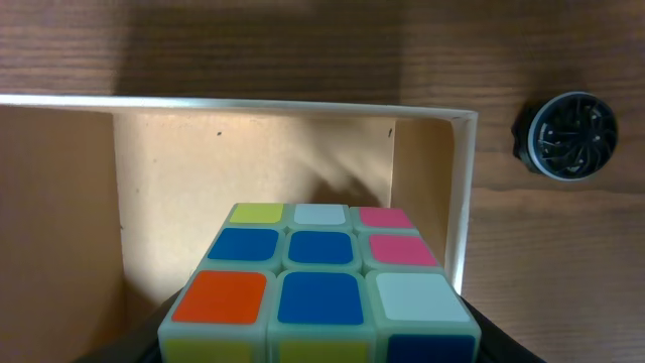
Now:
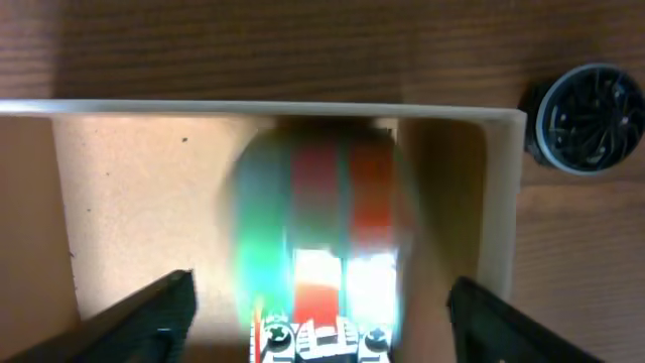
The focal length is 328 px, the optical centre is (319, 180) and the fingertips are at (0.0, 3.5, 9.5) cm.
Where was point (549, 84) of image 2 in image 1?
[541, 105]
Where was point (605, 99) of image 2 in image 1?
[584, 120]
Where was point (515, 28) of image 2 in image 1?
[517, 58]
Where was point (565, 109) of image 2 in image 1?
[552, 126]
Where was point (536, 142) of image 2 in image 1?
[527, 152]
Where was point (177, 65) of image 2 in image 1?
[220, 71]
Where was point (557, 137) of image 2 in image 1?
[545, 149]
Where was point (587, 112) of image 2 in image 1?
[570, 130]
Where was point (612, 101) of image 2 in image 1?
[589, 122]
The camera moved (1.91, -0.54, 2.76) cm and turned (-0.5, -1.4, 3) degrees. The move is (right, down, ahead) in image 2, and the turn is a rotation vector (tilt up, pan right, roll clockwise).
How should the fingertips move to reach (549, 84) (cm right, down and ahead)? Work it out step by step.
Same point in image 1: (541, 105)
Lens distortion: small
Without the rotation = (541, 105) rotated by (0.5, 1.4, -3) degrees = (549, 89)
Shift in y = 89 - 84 = 5 px, too small to triangulate
Estimated depth ≈ 16.0 cm
Right of the camera ≈ 11.4 cm
Down from the camera ≈ -4.7 cm
Offset = (right, down, depth) - fingertips = (11.4, -4.7, 16.0) - (0.0, 3.5, 9.5) = (11.4, -8.2, 6.5) cm
Between the fingers? no
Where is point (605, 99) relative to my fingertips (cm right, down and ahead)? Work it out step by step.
Same point in image 1: (584, 120)
Lens distortion: small, but the shift is too small to rely on once the turn is undone
Estimated depth ≈ 15.2 cm
Right of the camera ≈ 13.4 cm
Down from the camera ≈ -3.8 cm
Offset = (right, down, depth) - fingertips = (13.4, -3.8, 15.2) - (0.0, 3.5, 9.5) = (13.4, -7.3, 5.7) cm
Between the fingers? no
